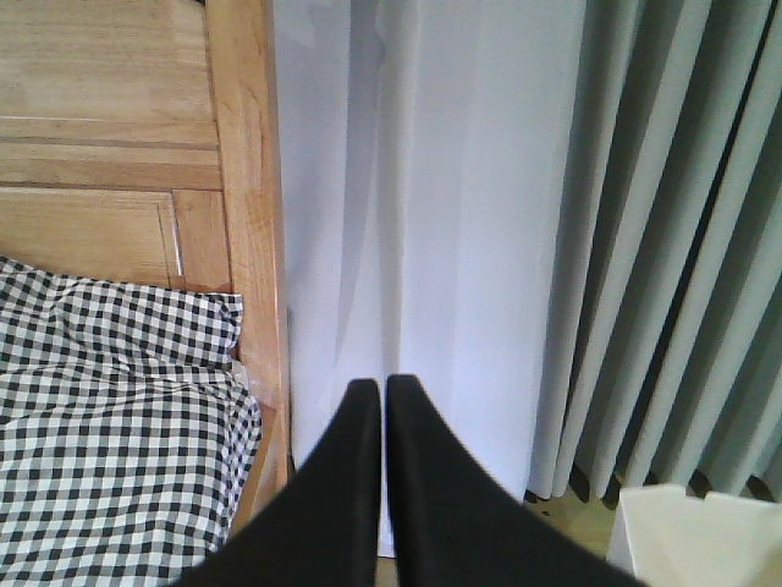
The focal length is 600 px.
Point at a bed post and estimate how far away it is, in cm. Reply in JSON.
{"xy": [240, 29], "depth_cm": 67.4}
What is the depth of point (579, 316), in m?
1.04
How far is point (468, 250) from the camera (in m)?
0.90
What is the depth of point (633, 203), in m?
0.95
